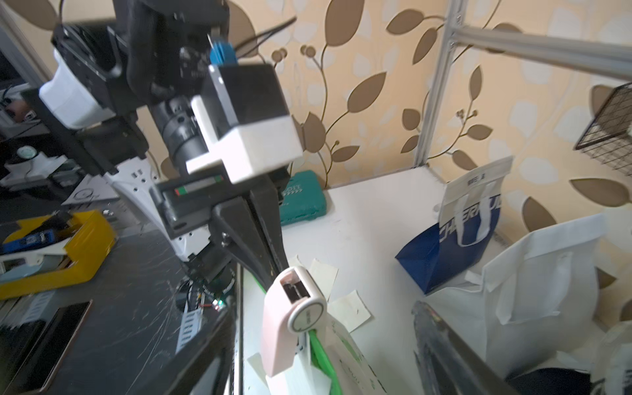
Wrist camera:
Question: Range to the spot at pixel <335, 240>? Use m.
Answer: 0.650m

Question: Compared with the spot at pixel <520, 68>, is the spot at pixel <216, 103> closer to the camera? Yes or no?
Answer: yes

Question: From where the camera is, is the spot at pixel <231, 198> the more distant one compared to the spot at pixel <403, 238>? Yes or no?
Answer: no

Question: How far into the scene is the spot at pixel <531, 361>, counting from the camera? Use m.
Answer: 0.366m

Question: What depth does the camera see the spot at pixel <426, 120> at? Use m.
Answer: 0.811m

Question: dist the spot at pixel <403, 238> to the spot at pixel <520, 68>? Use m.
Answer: 0.471m

